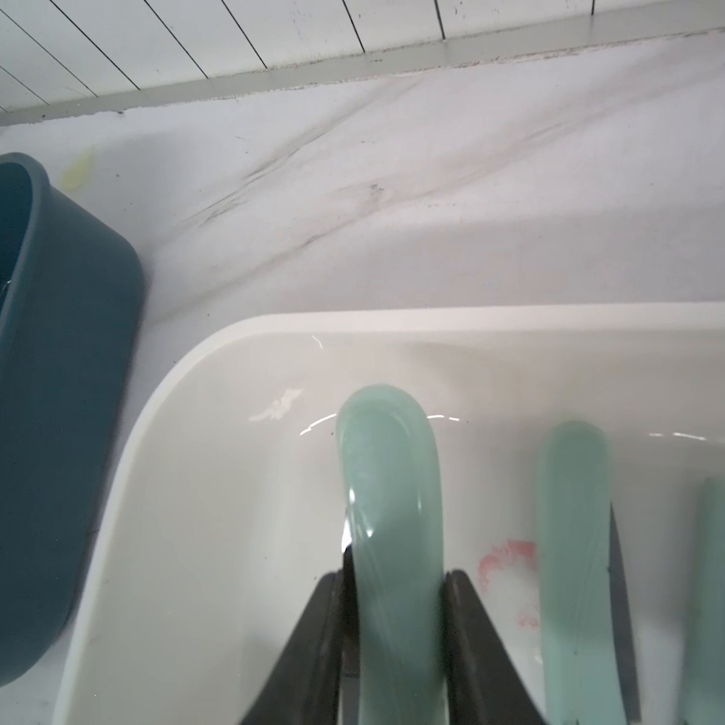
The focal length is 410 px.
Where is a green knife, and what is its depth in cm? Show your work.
Pixel: (386, 464)
Edges: (353, 558), (442, 551)
Span in pixels = sqrt((442 - 353)**2 + (558 - 551)**2) = 89 px
Actual span ~ 1.9 cm
Depth = focal length * actual span / span in pixels = 410 * 1.9 / 89 = 8.8 cm
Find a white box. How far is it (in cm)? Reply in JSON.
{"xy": [457, 318], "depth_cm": 9.9}
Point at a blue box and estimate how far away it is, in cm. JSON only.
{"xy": [37, 188], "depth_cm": 18.2}
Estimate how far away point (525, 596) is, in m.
0.13
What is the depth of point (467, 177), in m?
0.18
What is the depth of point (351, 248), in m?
0.20
